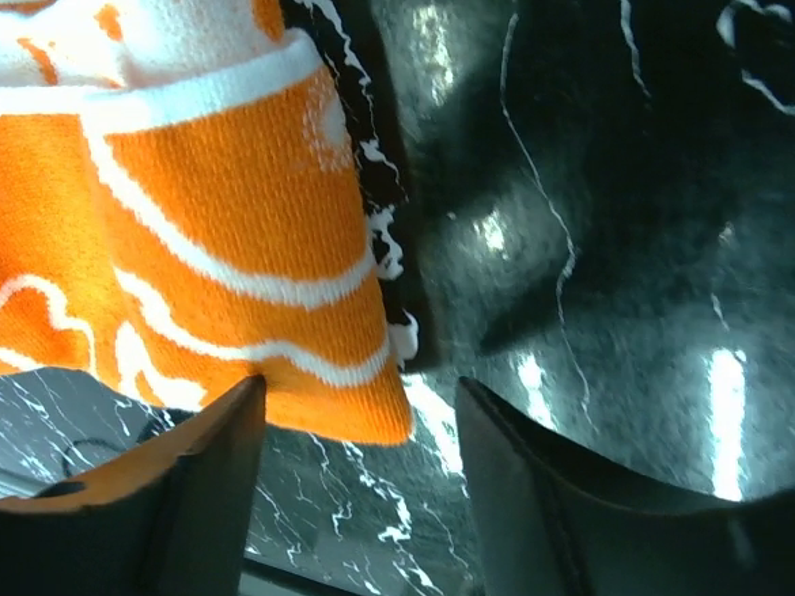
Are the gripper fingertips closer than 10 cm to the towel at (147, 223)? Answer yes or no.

yes

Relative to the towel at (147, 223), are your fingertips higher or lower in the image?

lower

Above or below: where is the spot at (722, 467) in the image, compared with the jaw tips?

below

